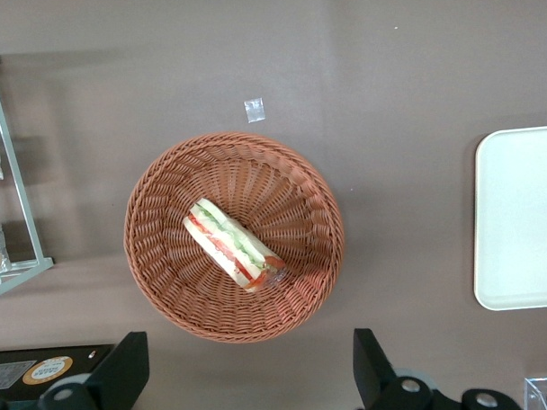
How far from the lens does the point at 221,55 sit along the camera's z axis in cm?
47.7

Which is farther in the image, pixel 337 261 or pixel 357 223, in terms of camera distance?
pixel 357 223

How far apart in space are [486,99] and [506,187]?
0.127 m

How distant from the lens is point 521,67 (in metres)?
0.463

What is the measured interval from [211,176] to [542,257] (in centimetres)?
49.5

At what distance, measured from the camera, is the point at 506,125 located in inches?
18.74

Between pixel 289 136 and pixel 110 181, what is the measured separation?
0.273 metres

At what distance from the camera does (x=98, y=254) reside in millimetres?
541

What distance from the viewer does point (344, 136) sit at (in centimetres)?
48.9

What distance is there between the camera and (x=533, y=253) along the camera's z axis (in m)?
0.505

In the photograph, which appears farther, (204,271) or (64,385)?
(204,271)

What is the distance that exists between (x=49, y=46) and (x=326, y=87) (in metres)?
0.389

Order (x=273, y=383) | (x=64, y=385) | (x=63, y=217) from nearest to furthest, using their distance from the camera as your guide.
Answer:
(x=64, y=385) → (x=63, y=217) → (x=273, y=383)

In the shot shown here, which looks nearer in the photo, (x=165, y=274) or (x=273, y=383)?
(x=165, y=274)

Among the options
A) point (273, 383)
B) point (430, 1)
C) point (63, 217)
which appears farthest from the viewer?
point (273, 383)

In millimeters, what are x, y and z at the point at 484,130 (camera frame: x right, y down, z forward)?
(291, -103, 479)

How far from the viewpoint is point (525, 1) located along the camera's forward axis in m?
0.448

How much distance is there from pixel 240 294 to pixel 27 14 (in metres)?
0.491

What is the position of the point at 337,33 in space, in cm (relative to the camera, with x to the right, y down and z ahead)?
(8.6, -22.9, 46.5)

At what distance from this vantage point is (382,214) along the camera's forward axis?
0.507 meters

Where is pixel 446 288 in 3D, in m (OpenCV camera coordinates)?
(0.262, 0.126, 0.524)

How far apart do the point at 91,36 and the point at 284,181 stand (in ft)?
1.093

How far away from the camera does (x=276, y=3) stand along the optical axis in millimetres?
462
